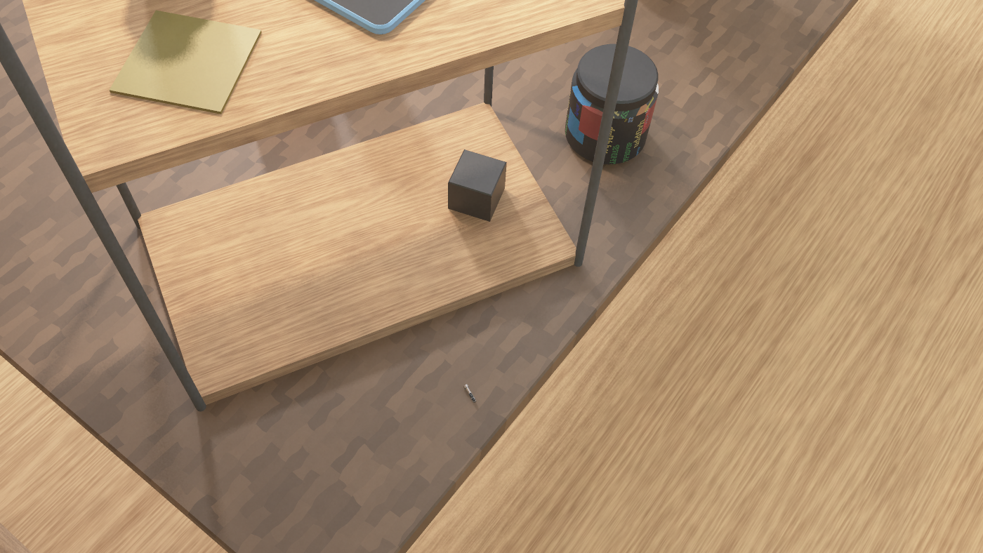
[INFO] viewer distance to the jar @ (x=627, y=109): 95 centimetres
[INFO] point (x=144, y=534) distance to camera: 158 centimetres
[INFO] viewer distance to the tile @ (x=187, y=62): 62 centimetres
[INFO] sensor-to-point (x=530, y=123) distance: 105 centimetres
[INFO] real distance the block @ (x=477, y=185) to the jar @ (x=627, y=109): 17 centimetres
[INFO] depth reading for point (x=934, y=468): 169 centimetres
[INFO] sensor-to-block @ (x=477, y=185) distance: 93 centimetres
